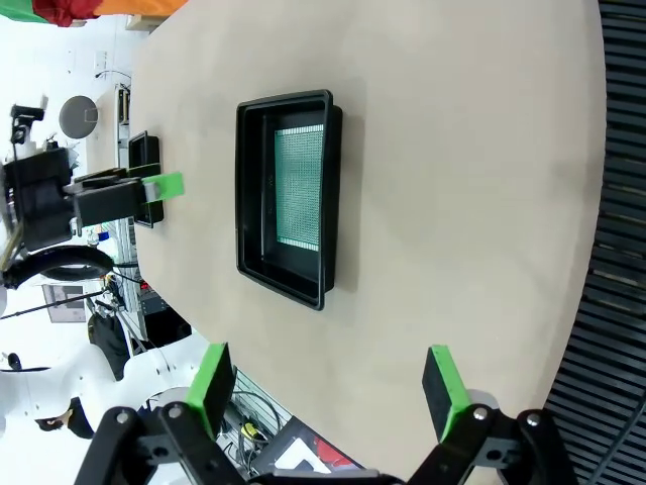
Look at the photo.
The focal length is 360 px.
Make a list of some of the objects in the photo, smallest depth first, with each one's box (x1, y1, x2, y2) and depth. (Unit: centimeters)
- green perforated board: [275, 124, 324, 251]; 34.5 cm
- black plastic tray: [235, 90, 342, 310]; 35.5 cm
- black plastic tray: [128, 131, 164, 227]; 67.7 cm
- round gray stool: [60, 96, 98, 139]; 159.1 cm

